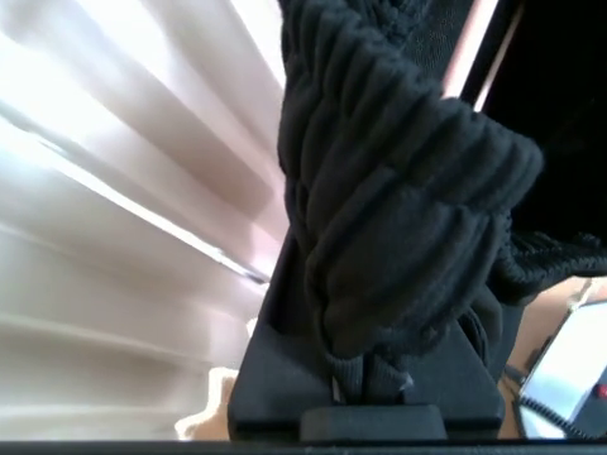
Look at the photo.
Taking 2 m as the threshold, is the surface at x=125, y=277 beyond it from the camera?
No

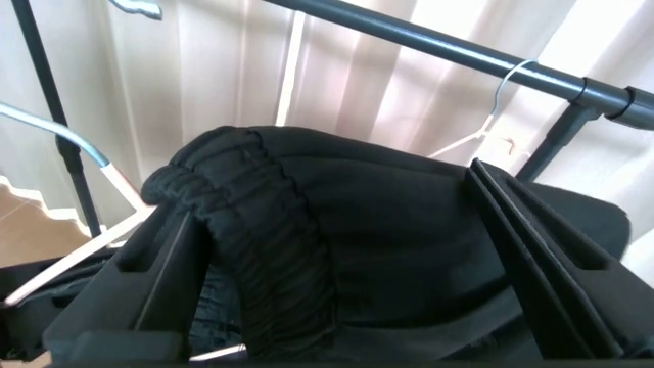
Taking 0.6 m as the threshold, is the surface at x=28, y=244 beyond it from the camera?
Yes

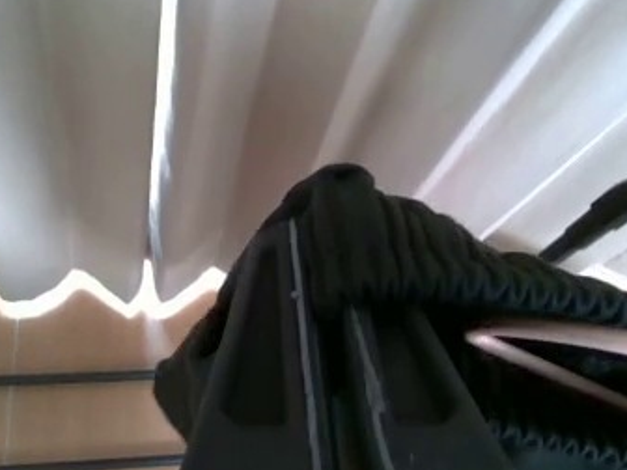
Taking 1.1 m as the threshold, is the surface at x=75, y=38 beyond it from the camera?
No

